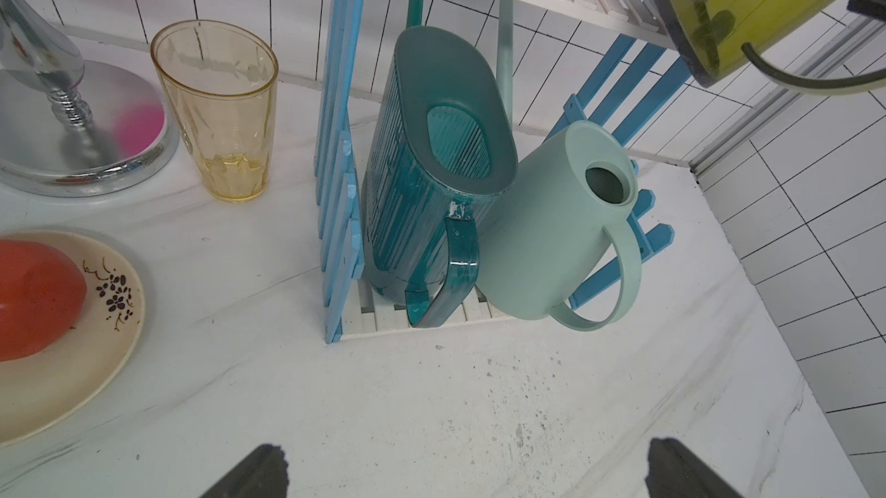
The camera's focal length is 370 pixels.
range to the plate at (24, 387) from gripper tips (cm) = 33.8
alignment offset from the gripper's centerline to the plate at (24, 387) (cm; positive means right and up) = (-29.3, -11.1)
